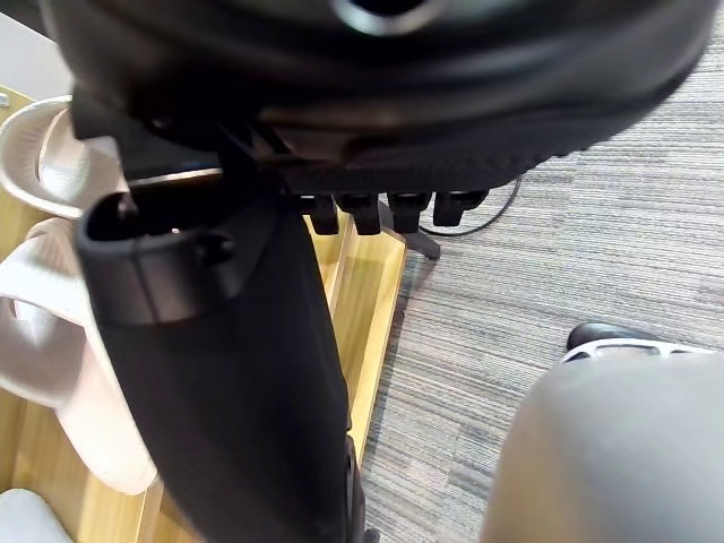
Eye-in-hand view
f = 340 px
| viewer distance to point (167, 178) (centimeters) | 5.0 |
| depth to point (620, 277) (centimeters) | 47.5 |
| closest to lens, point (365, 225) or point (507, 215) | point (365, 225) |
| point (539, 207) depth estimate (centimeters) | 53.4 |
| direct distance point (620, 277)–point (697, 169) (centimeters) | 17.2 |
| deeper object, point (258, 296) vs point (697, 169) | point (697, 169) |
